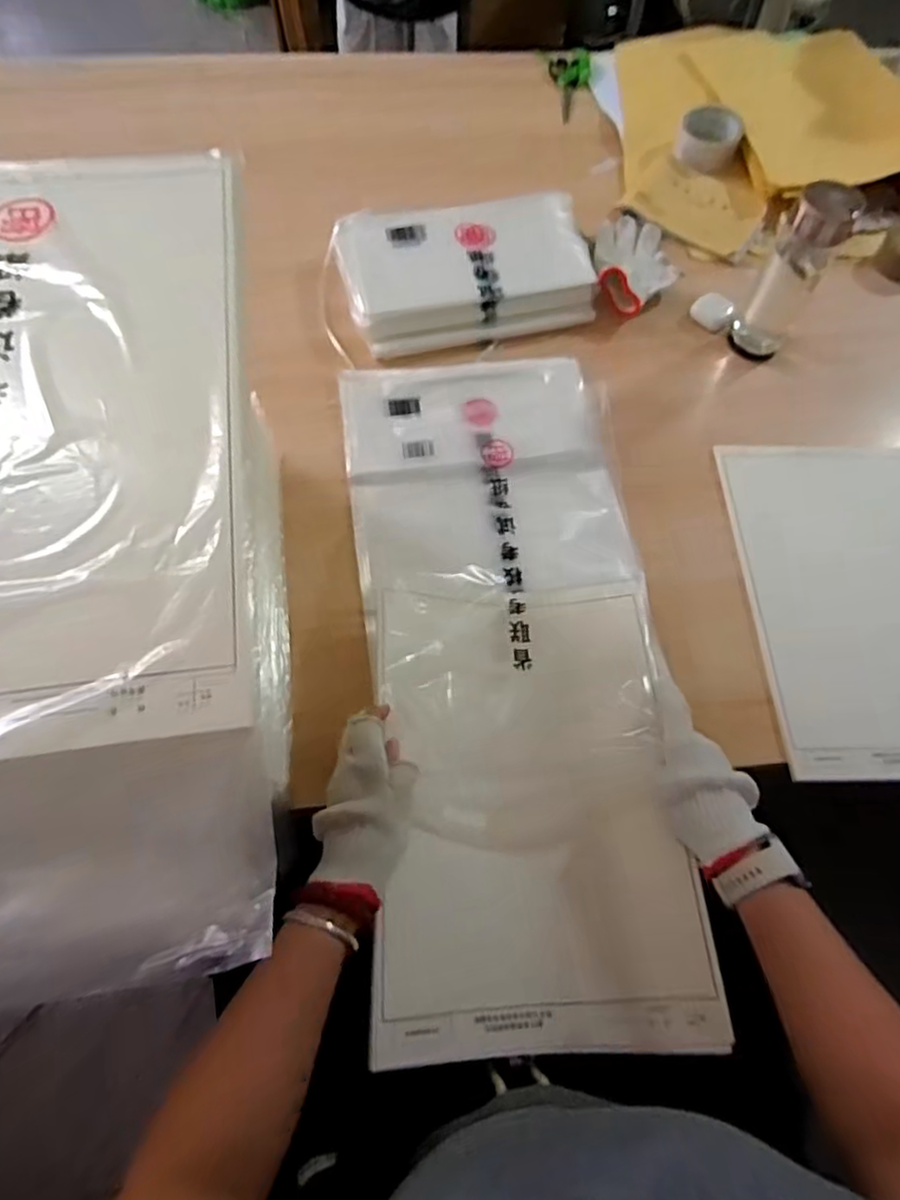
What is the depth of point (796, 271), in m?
0.728
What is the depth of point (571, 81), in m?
1.070
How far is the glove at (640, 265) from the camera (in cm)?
86.7
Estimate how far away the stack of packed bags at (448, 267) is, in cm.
84.1
